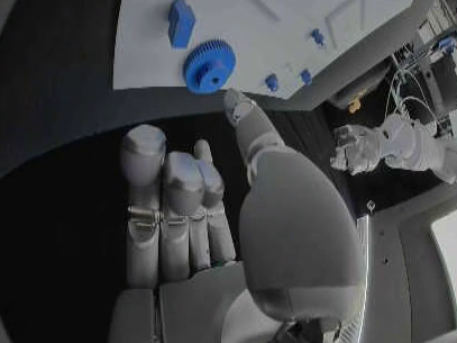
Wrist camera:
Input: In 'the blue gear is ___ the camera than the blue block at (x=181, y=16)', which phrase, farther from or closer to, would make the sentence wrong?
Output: closer to
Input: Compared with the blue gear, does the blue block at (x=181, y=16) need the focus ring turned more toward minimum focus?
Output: yes
